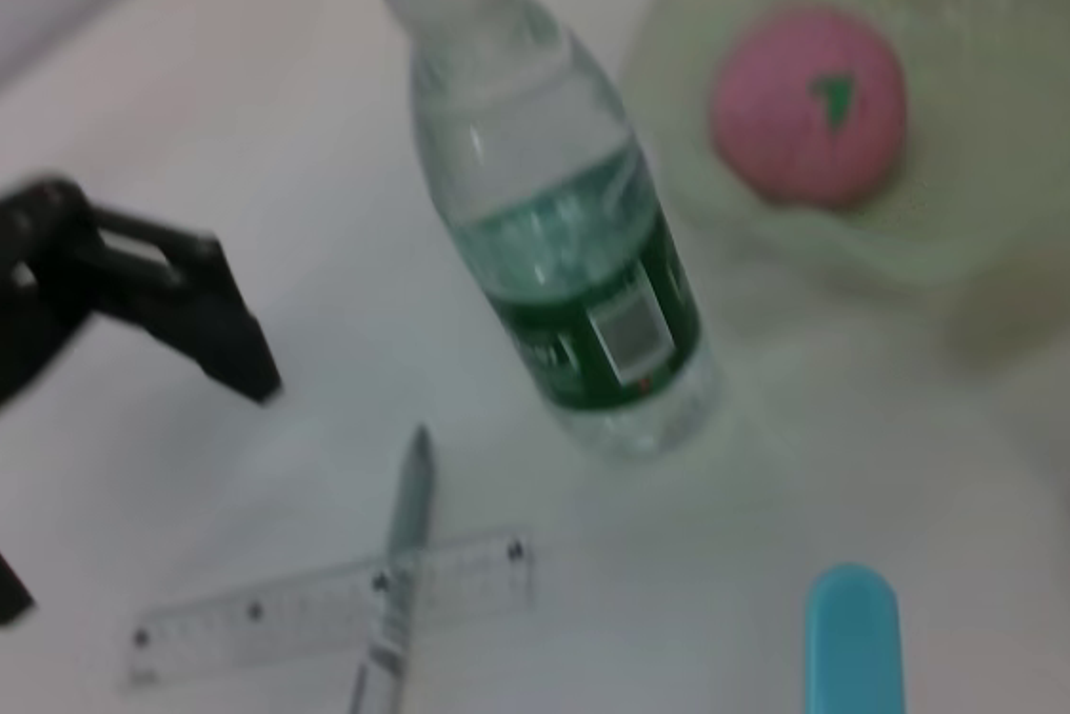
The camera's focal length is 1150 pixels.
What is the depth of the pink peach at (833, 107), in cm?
38.5
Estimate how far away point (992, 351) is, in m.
0.366
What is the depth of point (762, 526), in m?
0.358
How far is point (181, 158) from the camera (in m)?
0.588
